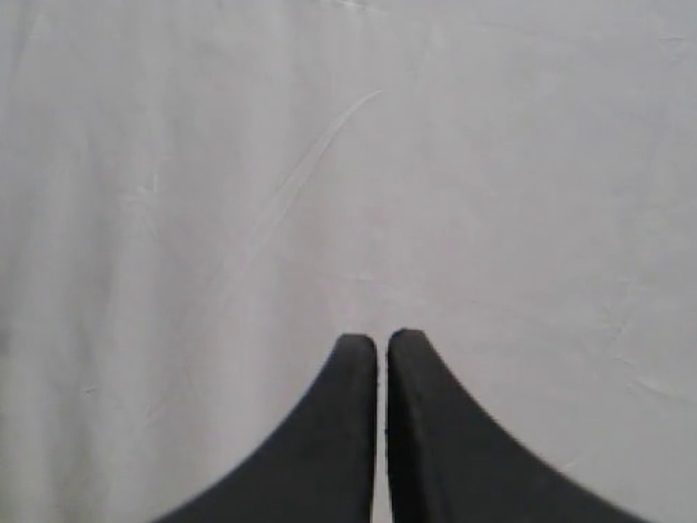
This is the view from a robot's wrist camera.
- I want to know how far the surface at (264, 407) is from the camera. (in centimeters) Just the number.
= 82.1
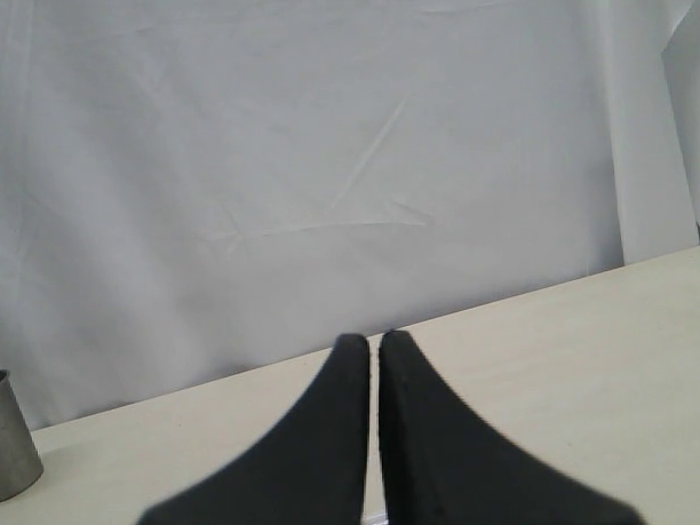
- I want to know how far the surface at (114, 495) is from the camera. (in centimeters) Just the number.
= 58.1
